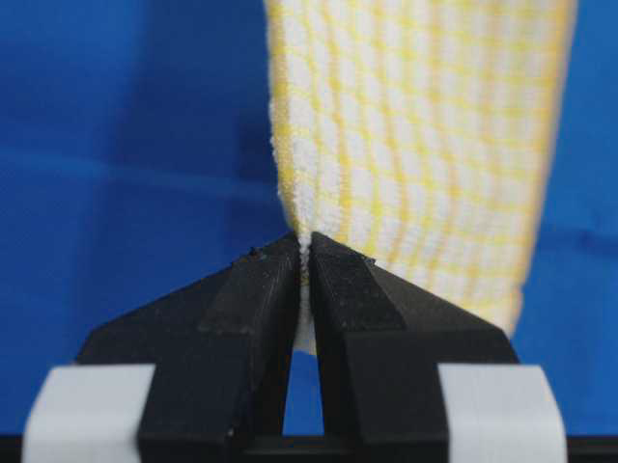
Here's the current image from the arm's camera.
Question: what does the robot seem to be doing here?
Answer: Handling a cloth, maybe folding or moving it.

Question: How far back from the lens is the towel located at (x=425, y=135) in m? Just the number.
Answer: 0.237

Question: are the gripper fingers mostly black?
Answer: Yes, black with white parts.

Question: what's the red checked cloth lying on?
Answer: The checked cloth is yellow and white, not red; it's over a blue surface.

